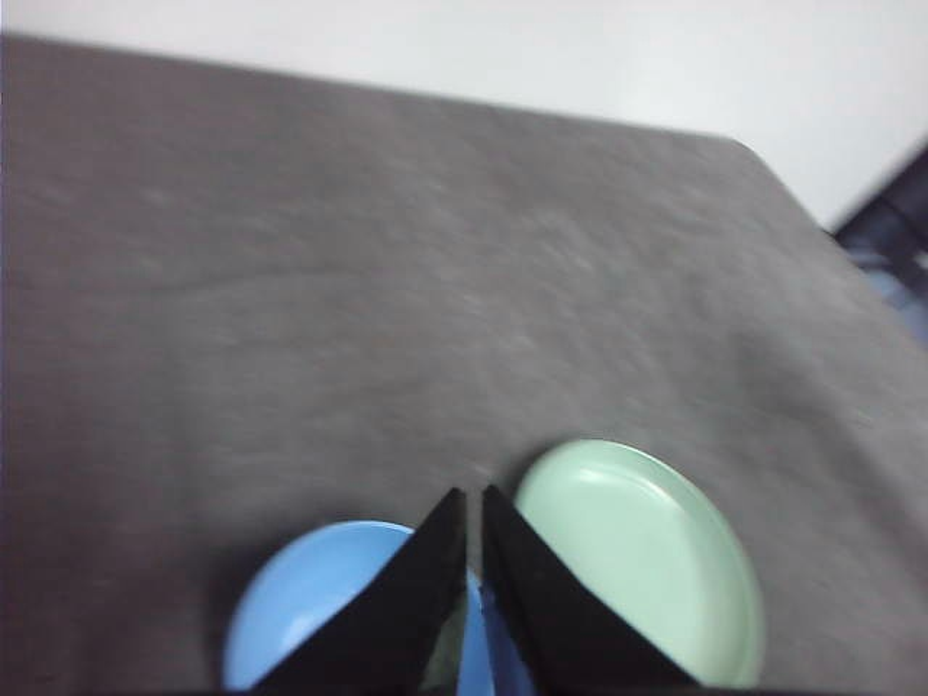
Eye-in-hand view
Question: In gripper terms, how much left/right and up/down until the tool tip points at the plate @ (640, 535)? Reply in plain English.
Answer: Shift 12.5 cm right and 24.0 cm down.

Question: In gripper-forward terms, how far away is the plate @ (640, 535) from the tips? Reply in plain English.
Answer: 31.7 cm along the approach axis.

